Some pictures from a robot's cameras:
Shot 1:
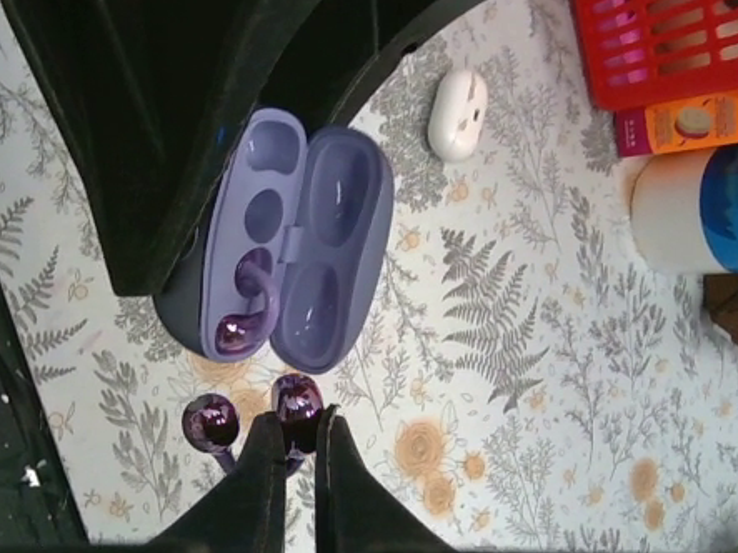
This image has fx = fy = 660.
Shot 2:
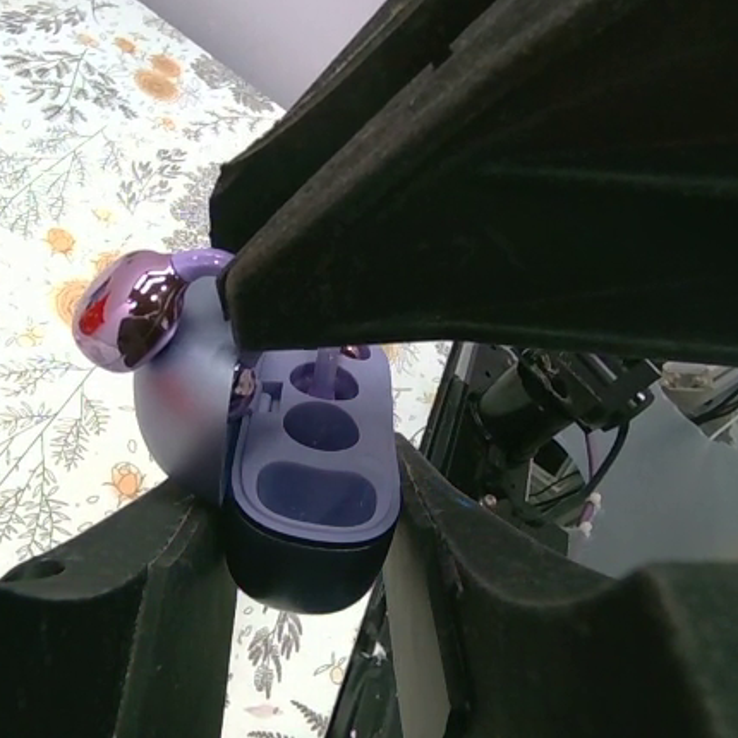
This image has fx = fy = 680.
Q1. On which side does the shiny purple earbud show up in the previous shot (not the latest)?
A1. left

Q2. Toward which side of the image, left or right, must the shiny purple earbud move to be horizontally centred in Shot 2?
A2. right

